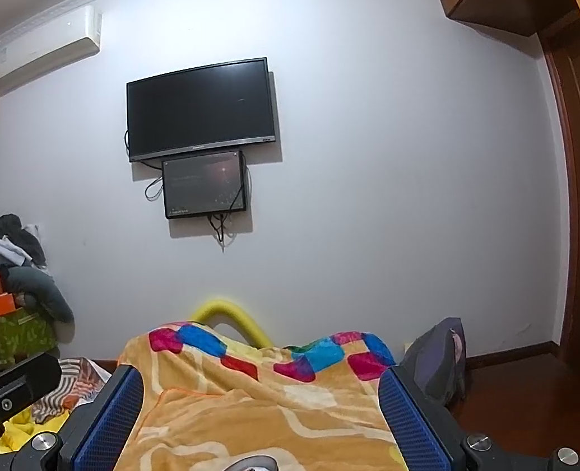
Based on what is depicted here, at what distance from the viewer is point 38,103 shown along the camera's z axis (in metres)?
1.611

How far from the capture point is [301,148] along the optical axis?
1.646 meters

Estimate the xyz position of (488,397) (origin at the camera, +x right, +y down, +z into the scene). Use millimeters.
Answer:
(1050, 783, 1423)

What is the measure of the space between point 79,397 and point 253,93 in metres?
1.475

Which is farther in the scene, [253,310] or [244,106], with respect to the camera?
[253,310]

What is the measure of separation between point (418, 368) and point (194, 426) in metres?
1.292

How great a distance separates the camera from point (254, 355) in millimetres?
991

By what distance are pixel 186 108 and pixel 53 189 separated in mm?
910

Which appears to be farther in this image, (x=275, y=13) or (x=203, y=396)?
(x=275, y=13)

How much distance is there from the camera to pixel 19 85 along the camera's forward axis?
159.9cm

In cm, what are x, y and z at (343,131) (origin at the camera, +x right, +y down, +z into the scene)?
(26.8, -51.2, 164.1)

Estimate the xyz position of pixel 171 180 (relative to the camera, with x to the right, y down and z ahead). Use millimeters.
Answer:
(-555, -272, 1573)

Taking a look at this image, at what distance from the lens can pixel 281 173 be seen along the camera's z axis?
1652 mm

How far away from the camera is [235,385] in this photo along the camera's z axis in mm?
747

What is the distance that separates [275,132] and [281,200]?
0.330 metres

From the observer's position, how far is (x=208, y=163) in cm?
157.1

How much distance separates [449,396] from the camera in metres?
1.363

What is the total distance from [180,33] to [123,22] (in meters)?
0.400

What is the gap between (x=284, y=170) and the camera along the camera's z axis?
165.1 cm

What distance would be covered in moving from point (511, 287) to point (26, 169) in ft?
9.690

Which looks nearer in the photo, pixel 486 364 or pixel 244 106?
pixel 244 106
